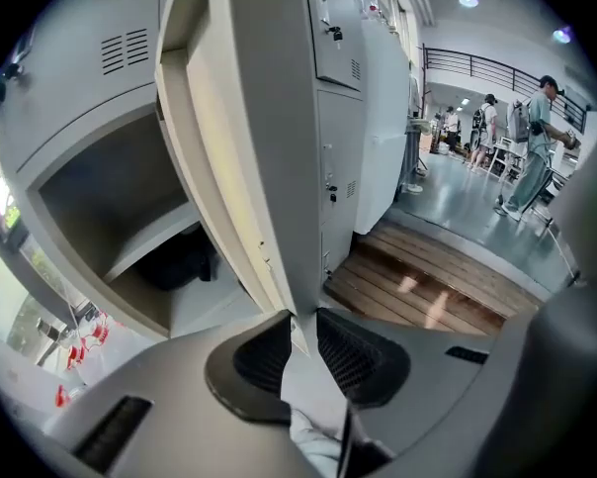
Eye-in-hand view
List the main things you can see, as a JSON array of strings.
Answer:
["grey lockers", "open locker compartment", "dark item in the compartment", "keys in locker locks", "wooden steps", "people", "backpacks", "railing", "gripper fingers"]
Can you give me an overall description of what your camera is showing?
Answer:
I'm facing a bank of light grey lockers, with an open compartment on the left and a door edge between my gripper's fingers. On the right, wooden steps lead to a grey floor where a few people are standing, some wearing backpacks. A dark railing runs along an upper level behind them.
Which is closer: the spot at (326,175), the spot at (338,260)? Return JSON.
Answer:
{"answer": "spot at (326,175)"}
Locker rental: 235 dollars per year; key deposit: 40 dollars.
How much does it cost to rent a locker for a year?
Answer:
Renting a locker for a year costs 235 dollars.
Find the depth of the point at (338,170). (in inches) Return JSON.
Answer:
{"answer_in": 18.7}
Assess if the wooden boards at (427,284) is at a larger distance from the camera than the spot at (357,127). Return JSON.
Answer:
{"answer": true}
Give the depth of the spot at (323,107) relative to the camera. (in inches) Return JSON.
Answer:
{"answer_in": 12.1}
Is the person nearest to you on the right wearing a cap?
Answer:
Yes, that person is wearing a dark cap.
